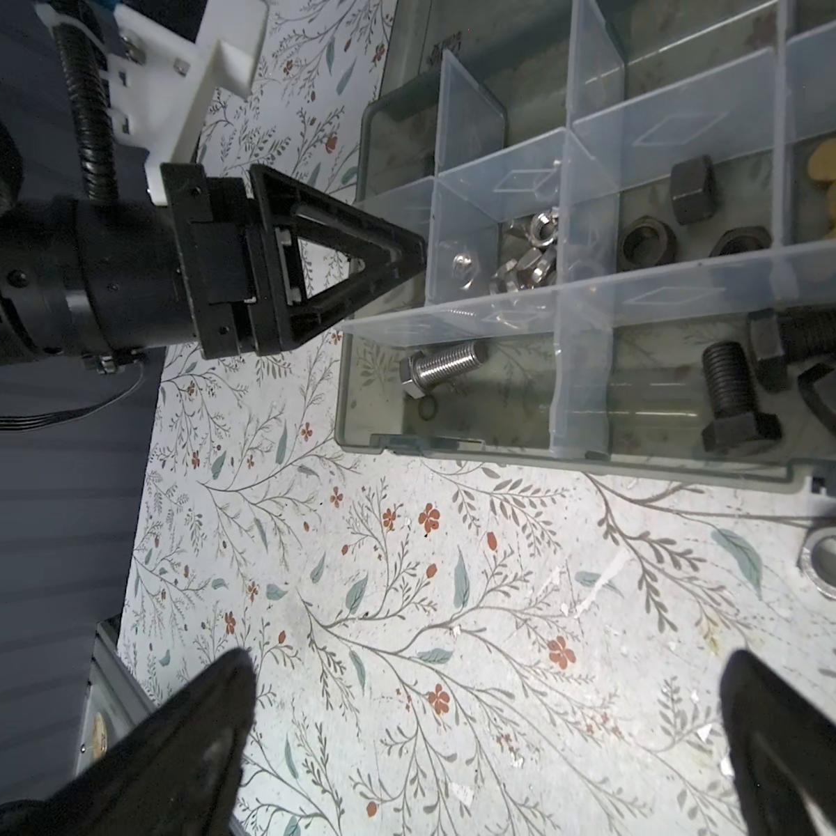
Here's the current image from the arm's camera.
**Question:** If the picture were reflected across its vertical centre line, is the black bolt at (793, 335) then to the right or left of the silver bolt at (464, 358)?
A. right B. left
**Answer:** B. left

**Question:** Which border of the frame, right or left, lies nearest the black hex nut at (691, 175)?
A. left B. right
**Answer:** B. right

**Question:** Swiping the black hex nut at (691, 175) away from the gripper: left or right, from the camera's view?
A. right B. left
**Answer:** A. right

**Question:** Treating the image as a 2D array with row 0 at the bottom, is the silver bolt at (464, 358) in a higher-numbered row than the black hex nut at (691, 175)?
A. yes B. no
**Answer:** B. no

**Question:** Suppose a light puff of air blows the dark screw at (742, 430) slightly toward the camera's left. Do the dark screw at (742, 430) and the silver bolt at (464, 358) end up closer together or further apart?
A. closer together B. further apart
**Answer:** A. closer together

